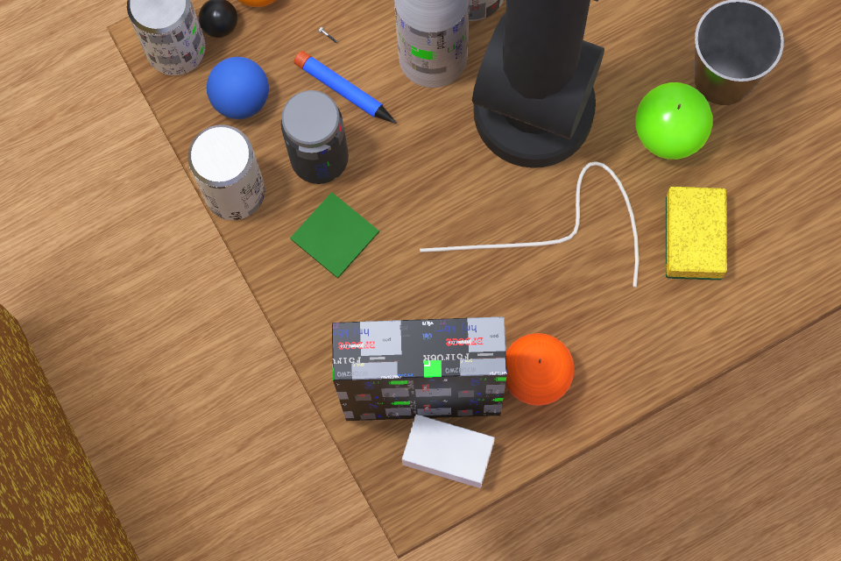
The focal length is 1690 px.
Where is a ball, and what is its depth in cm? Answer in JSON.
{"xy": [237, 88], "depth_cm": 177.6}
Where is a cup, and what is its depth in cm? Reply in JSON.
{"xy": [735, 50], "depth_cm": 183.4}
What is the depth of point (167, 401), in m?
2.536
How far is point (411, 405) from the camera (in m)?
1.675
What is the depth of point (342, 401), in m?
1.646
